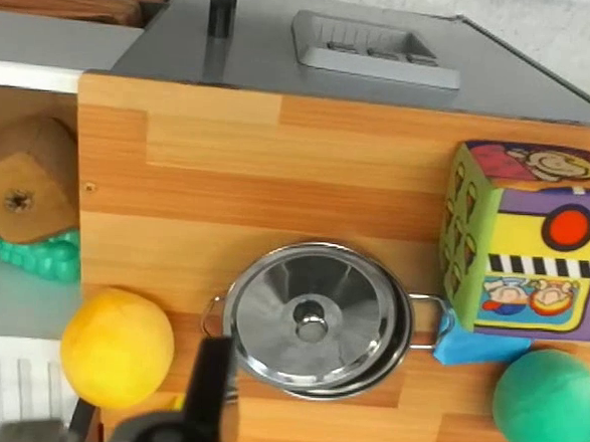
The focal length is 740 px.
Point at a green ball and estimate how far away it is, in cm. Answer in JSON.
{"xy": [549, 396], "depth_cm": 42.3}
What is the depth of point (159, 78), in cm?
38.2
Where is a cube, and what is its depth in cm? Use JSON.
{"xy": [549, 217], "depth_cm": 35.0}
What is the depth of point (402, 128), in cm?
39.5
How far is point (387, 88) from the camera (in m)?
0.42
